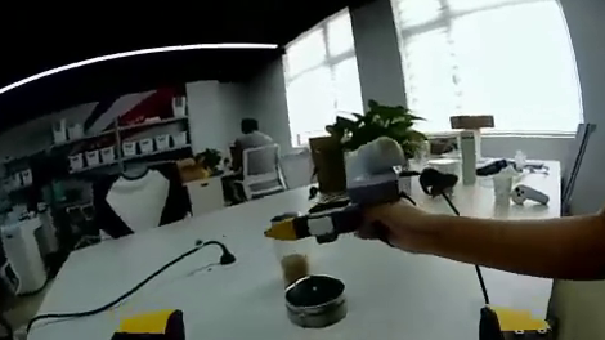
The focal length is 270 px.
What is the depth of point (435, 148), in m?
1.925
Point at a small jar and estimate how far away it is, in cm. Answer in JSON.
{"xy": [316, 299], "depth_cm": 20.9}
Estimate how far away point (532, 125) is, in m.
1.759
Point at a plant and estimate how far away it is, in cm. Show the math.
Position in the image: (393, 121)
Opposite edges: (334, 122), (421, 133)
Span in pixels = √((421 - 334)² + (133 - 122)²) = 88 px
True span ≈ 33.7 cm
Depth = focal length · true span / span in pixels = 270 · 33.7 / 88 = 103.4 cm
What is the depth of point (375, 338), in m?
0.307
